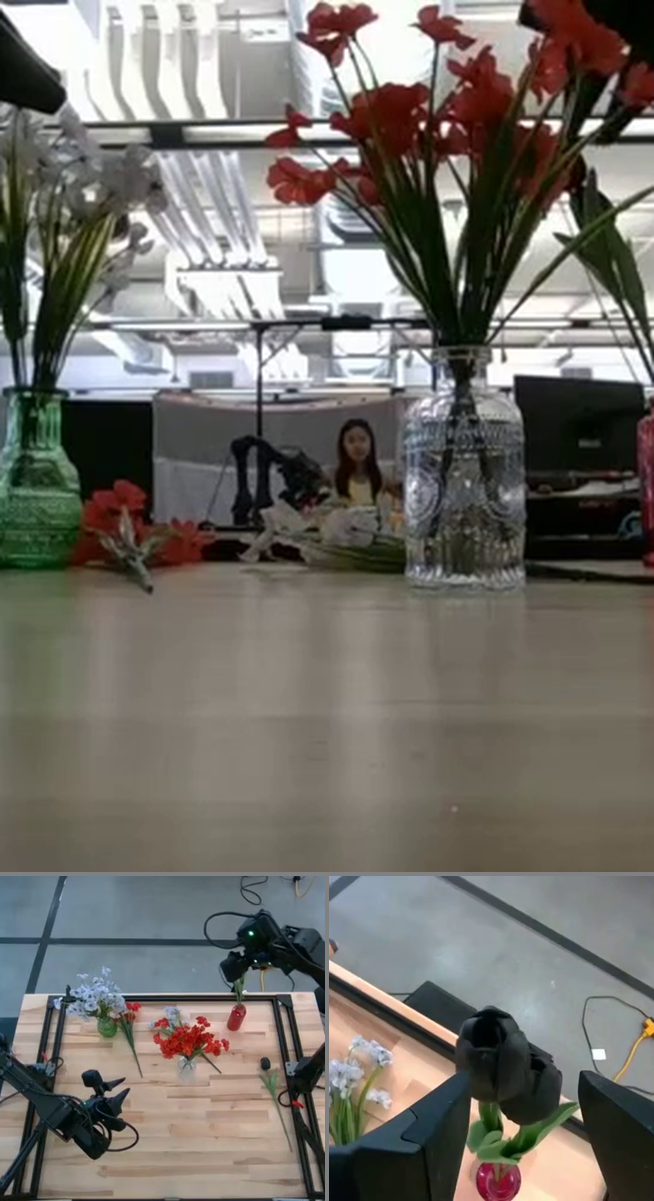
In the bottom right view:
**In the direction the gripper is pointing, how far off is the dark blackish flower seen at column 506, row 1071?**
About 1.5 cm.

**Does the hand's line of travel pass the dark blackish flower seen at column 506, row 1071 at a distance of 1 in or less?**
yes

